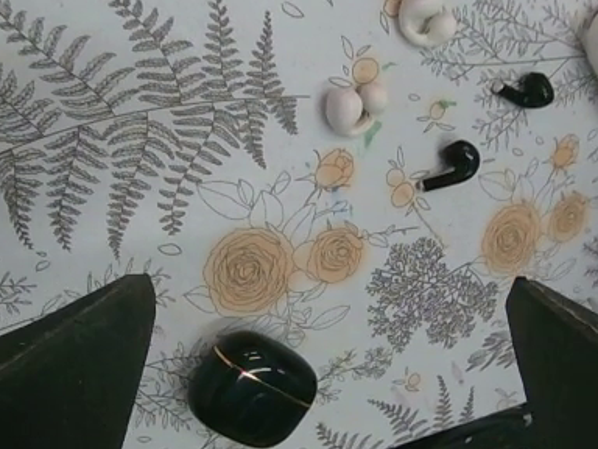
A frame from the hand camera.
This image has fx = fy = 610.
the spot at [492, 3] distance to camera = 276 mm
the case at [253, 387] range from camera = 250 mm
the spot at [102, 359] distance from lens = 122 mm
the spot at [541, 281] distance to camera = 340 mm
